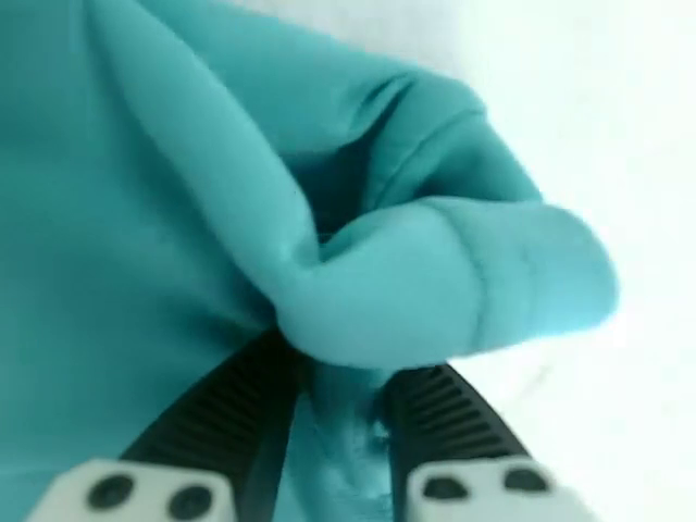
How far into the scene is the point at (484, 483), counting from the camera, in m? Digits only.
0.076
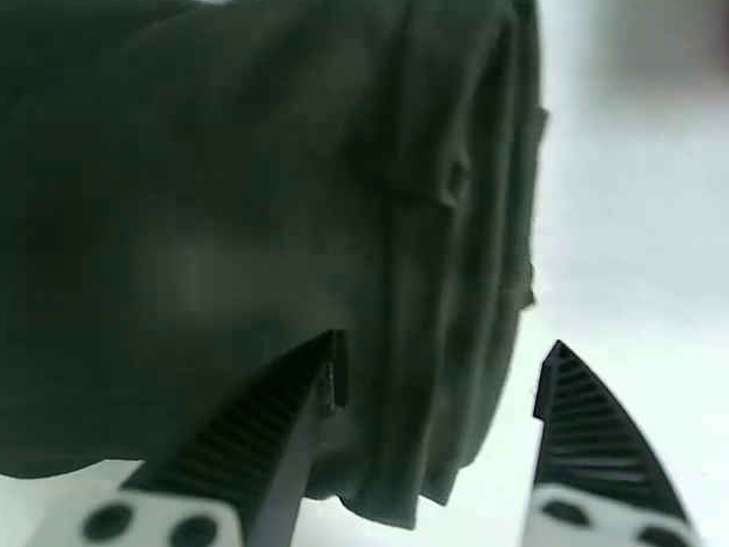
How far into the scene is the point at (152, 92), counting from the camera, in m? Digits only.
0.140
